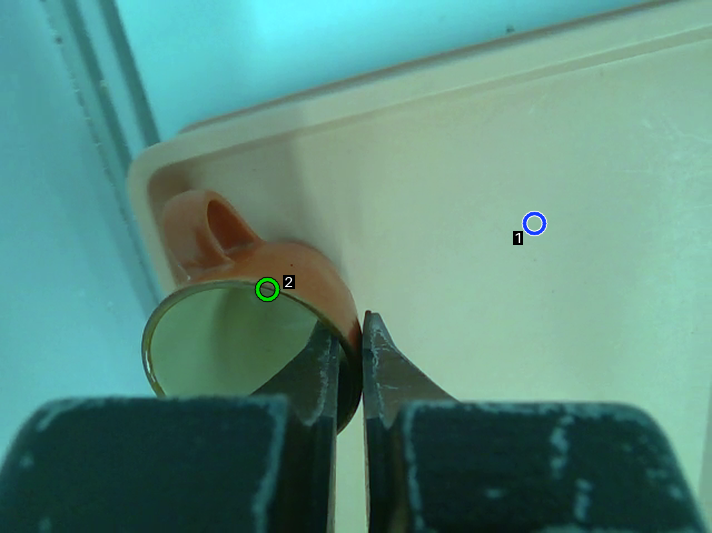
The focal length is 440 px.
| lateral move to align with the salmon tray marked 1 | Right: 6.5 centimeters |
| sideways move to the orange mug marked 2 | Left: 2.2 centimeters |
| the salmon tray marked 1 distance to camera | 15.6 centimeters |
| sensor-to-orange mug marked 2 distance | 11.2 centimeters |
